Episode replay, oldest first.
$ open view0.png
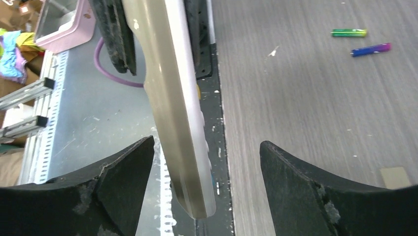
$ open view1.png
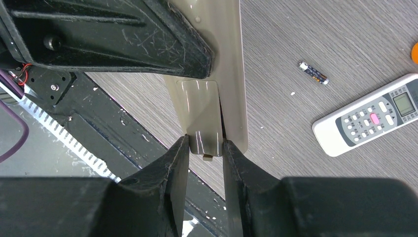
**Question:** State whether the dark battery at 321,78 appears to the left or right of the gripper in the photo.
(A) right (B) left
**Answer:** A

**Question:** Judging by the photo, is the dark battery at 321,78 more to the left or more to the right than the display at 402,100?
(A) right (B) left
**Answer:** B

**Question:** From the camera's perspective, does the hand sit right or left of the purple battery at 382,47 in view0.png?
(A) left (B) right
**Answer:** A

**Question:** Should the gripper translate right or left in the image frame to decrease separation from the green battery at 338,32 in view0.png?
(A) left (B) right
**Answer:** B

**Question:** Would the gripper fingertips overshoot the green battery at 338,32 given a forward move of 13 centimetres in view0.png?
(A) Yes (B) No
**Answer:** B

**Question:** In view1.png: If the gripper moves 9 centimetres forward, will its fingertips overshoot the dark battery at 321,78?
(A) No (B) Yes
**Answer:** A

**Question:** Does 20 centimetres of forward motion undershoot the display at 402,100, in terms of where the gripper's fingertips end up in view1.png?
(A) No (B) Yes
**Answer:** A

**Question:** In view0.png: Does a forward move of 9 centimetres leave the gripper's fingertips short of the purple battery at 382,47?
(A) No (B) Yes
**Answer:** B

